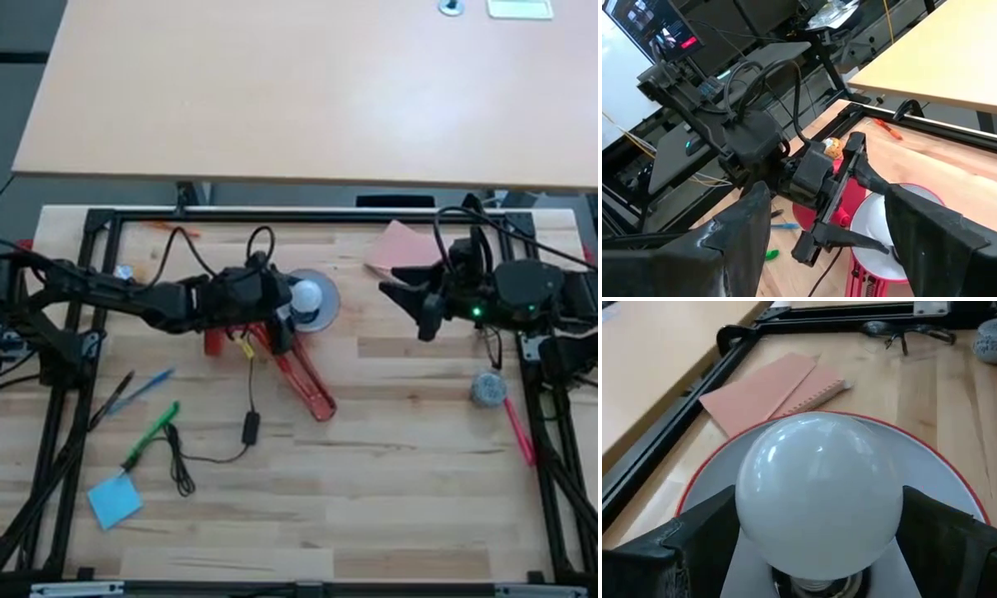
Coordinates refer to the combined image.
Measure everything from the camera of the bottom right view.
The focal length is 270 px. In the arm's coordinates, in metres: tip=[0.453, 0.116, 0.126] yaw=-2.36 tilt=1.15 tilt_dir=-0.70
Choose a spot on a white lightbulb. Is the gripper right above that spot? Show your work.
White lightbulb: at (818, 495)
Where the gripper would land: (818, 498)
Gap right in the picture ≈ 0.003 m
Gap up in the picture ≈ -0.016 m
Picture right, in the arm's axes = (cos(yaw), sin(yaw)) = (cos(-2.36), sin(-2.36)) = (-0.710, -0.704)
Picture up, in the arm's axes = (-sin(yaw), cos(yaw)) = (0.704, -0.710)
Move = gap right · picture right + gap up · picture up = 0.003 · (-0.710, -0.704) + (-0.016) · (0.704, -0.710) = (-0.013, 0.009) m
Target = tip + move = (0.453, 0.116) + (-0.013, 0.009) = (0.440, 0.125) m
Distance to move = √((-0.013)² + 0.009²) = 0.016 m
Lined up (within 0.02 m)? 0.016 < 0.02, so yes
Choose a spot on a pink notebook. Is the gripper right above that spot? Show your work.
Pink notebook: at (774, 388)
Where the gripper would land: (818, 498)
Gap right in the picture ≈ -0.060 m
Gap up in the picture ≈ 0.271 m
Picture right, in the arm's axes = (cos(yaw), sin(yaw)) = (cos(-2.36), sin(-2.36)) = (-0.710, -0.704)
Picture up, in the arm's axes = (-sin(yaw), cos(yaw)) = (0.704, -0.710)
Move = gap right · picture right + gap up · picture up = -0.060 · (-0.710, -0.704) + 0.271 · (0.704, -0.710) = (0.233, -0.150) m
Target = tip + move = (0.453, 0.116) + (0.233, -0.150) = (0.686, -0.034) m
Distance to move = √(0.233² + (-0.150)²) = 0.277 m
Lined up (within 0.02 m)? 0.277 ≥ 0.02, so no
